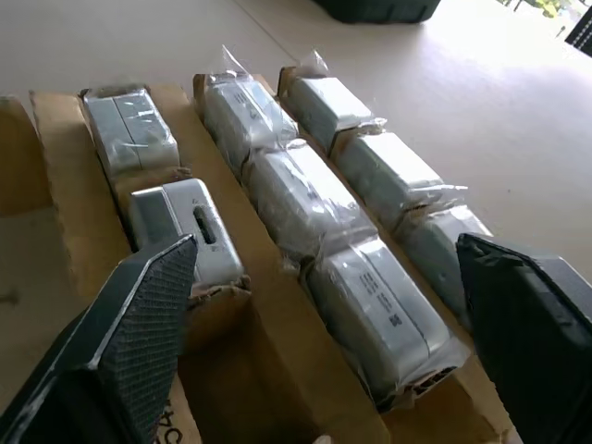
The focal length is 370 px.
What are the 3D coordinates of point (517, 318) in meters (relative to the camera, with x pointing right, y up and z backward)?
(0.044, -0.019, -0.070)

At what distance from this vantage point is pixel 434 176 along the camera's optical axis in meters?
0.156

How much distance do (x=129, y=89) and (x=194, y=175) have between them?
0.165ft

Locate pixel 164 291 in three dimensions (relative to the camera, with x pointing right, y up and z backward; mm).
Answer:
(-28, -15, -78)

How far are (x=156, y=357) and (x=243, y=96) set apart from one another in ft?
0.402

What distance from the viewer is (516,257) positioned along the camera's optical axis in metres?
0.073

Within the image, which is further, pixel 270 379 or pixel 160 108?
pixel 160 108

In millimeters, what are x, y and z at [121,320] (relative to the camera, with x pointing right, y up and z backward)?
(-29, -17, -61)

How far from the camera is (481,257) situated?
0.281ft

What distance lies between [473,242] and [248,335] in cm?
7.2

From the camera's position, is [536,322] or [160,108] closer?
[536,322]

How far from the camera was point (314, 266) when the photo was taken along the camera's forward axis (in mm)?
120

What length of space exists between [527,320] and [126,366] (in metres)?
0.072

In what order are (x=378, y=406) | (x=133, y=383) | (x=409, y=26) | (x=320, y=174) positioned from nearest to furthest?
(x=133, y=383), (x=378, y=406), (x=320, y=174), (x=409, y=26)

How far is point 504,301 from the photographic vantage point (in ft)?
0.245

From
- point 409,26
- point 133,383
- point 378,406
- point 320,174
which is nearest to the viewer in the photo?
point 133,383

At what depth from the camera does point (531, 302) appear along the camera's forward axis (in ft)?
0.218

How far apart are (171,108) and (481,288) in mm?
151

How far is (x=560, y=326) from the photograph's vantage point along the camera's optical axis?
0.060m

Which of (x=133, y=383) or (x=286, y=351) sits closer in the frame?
(x=133, y=383)

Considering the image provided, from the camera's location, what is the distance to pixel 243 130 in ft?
0.485

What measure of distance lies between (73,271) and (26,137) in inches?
2.86

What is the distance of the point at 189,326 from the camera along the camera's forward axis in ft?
0.352
